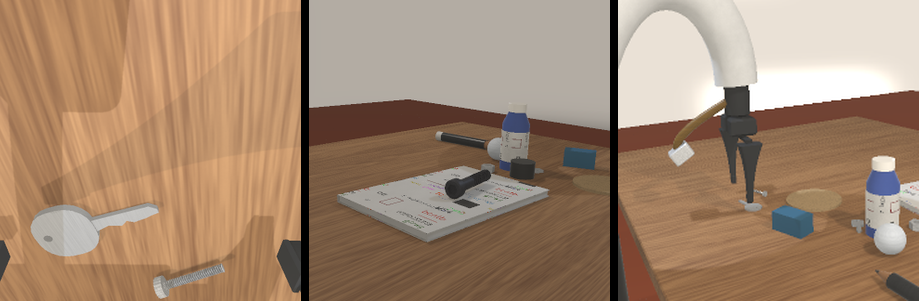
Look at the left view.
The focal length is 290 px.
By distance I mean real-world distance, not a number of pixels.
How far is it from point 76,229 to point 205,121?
0.07 meters

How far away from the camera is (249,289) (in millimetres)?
153

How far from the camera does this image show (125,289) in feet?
0.50

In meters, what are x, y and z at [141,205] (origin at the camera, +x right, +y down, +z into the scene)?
(-0.004, 0.022, 0.119)

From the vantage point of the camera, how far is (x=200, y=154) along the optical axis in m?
0.11

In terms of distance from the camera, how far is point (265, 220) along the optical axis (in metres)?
0.13

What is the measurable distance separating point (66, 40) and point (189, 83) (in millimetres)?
39

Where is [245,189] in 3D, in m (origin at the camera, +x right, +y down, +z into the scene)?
(0.037, 0.015, 0.117)

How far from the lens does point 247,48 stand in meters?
0.09

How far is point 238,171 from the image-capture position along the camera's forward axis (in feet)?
0.37

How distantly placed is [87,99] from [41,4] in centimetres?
3.0

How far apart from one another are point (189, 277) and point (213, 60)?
0.323 feet

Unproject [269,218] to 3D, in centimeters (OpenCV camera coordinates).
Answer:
(4.9, 2.8, 12.5)

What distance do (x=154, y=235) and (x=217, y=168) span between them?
4.3cm

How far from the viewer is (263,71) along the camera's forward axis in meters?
0.09

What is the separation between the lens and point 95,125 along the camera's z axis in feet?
0.33

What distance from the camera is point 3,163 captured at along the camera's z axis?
0.11 m
